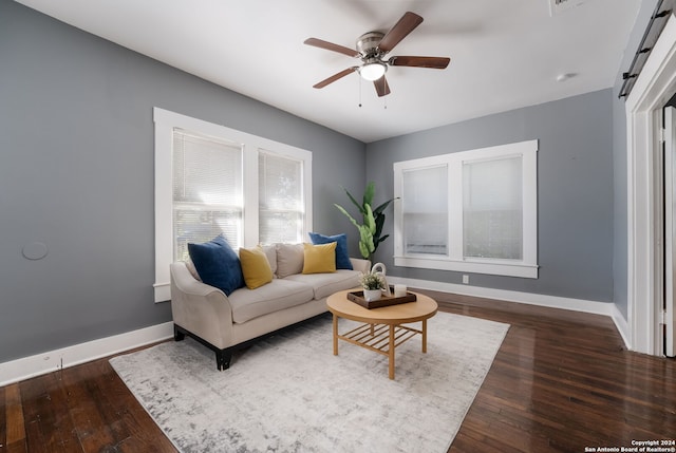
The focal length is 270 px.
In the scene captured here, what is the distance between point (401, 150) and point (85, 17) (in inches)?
166

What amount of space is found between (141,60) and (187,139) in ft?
2.51

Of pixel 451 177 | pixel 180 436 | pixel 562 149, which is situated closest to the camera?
pixel 180 436

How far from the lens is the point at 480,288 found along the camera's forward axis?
4098 millimetres

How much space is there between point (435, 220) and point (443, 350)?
2654 millimetres

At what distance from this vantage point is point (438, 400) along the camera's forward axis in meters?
1.67

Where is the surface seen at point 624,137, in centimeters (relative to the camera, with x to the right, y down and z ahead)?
(279, -86, 263)

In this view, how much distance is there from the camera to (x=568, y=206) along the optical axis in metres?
3.46

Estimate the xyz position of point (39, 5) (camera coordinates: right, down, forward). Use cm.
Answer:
(-220, -163, 199)

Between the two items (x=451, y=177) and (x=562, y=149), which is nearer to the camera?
(x=562, y=149)

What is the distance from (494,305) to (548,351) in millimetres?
1357

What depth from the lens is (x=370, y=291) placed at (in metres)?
2.19

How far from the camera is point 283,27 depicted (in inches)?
86.7

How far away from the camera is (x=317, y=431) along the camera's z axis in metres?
1.43

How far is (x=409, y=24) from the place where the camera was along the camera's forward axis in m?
1.79

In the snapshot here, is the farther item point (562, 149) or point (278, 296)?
point (562, 149)

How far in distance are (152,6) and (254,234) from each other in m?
2.26

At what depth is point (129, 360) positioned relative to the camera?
220 cm

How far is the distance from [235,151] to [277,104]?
92 centimetres

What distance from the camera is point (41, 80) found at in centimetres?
206

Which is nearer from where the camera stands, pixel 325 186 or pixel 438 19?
pixel 438 19

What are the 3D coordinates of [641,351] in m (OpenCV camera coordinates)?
(2.52, 1.03, 2.24)

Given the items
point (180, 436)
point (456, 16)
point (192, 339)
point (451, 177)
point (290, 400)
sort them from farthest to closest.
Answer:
1. point (451, 177)
2. point (192, 339)
3. point (456, 16)
4. point (290, 400)
5. point (180, 436)
